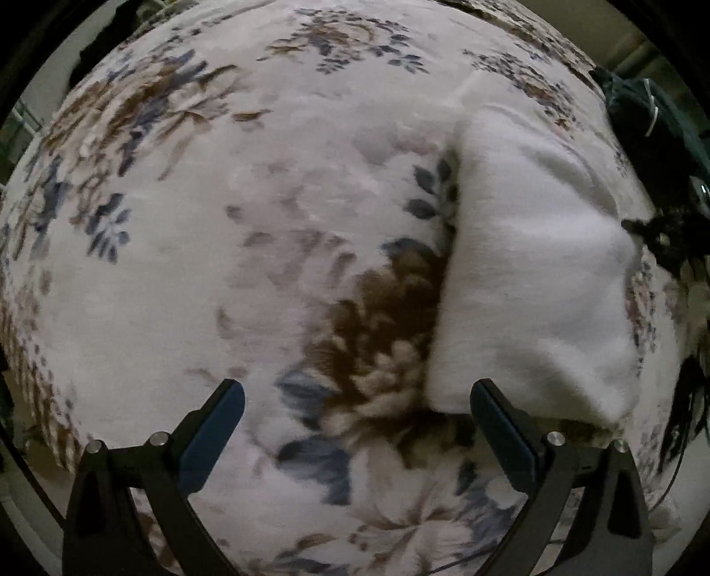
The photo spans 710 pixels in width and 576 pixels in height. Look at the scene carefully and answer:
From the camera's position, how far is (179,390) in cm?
13.9

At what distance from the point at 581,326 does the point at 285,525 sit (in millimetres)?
235

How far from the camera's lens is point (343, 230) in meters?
0.174

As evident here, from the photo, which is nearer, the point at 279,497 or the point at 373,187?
the point at 279,497

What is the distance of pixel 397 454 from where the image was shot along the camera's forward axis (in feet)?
0.514

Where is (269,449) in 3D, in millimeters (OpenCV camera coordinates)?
(-56, 95, 144)

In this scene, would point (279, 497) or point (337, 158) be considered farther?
point (337, 158)

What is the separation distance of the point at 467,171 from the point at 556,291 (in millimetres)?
93

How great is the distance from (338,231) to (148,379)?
16.5 cm

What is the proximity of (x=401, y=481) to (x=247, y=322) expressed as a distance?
0.147 meters

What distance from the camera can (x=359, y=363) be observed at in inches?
6.40

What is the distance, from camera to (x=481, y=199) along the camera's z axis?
141 millimetres

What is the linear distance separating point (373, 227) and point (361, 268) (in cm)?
3.1

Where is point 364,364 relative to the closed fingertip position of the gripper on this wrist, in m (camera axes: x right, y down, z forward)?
(0.003, 0.006, 0.032)

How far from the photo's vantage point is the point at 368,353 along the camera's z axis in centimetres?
16.4

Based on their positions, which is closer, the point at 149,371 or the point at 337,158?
the point at 149,371

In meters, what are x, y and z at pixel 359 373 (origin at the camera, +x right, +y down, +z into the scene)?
(0.000, 0.046, 0.162)

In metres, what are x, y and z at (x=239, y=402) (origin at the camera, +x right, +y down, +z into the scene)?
(-0.049, 0.043, 0.099)

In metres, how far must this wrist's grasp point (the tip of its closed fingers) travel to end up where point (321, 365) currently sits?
0.036

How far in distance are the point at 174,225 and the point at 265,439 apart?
157mm

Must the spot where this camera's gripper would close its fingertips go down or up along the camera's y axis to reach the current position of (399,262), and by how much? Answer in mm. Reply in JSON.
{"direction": "up", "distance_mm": 59}

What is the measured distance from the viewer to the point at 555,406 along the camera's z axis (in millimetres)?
126

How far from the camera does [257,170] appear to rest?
6.69 inches

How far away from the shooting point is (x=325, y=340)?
0.528 ft

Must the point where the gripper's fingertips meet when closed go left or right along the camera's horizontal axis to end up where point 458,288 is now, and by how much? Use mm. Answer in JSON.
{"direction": "right", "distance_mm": 56}
